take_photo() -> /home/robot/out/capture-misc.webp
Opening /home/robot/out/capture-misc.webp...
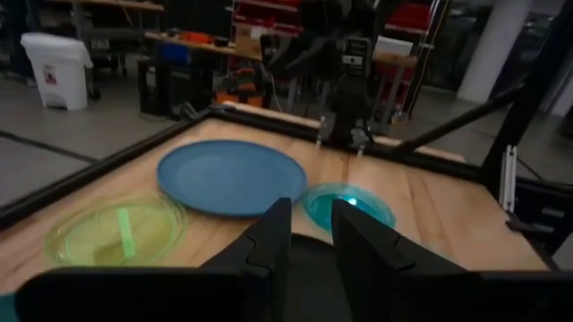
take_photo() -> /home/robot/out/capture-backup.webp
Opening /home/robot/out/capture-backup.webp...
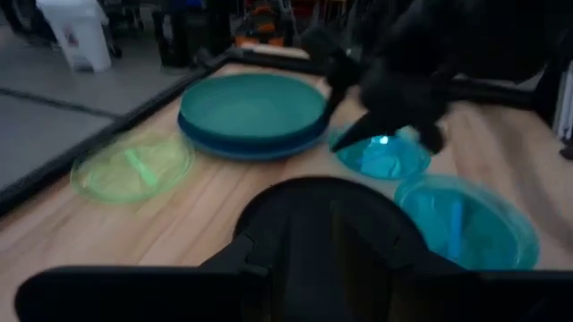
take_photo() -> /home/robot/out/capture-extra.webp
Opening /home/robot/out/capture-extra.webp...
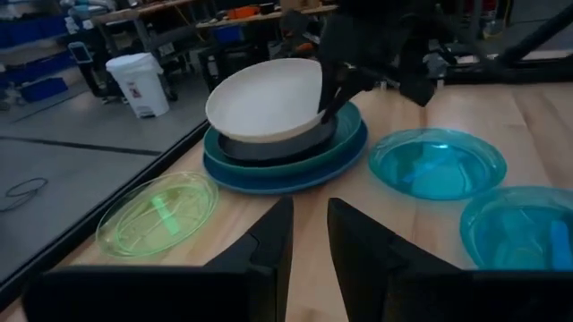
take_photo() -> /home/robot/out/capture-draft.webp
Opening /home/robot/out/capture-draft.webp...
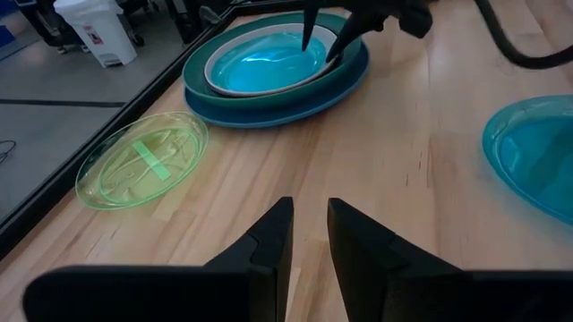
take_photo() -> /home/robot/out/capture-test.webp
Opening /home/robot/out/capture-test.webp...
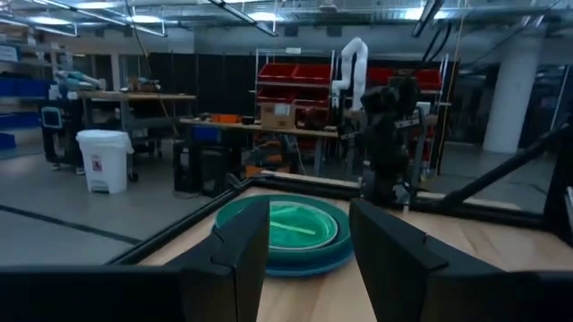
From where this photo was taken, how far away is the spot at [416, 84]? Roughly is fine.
0.6 meters.

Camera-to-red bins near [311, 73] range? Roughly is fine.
3.8 meters.

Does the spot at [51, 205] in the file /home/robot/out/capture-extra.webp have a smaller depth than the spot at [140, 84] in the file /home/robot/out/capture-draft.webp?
Yes.

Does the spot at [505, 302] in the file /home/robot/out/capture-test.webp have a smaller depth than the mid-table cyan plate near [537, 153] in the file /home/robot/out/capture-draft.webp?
Yes.

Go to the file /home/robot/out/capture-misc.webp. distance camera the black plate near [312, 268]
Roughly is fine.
0.4 meters.

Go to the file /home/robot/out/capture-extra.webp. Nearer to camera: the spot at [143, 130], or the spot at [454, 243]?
The spot at [454, 243].

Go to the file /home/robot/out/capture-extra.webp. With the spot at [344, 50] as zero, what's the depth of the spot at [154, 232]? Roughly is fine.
0.1 meters.

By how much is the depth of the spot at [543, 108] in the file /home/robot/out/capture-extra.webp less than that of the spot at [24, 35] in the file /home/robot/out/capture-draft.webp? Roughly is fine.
4.1 meters.

